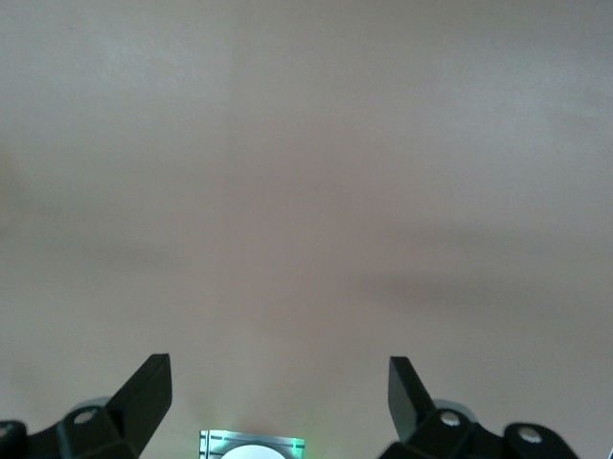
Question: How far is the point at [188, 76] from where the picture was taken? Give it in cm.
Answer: 51.7 cm

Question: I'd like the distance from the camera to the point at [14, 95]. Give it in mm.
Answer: 526 mm

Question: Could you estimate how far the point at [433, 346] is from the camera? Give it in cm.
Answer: 62.2 cm

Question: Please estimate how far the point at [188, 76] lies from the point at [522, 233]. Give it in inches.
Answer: 21.7 in

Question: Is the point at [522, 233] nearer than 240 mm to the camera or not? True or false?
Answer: false

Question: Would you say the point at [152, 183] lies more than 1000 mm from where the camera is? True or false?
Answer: false

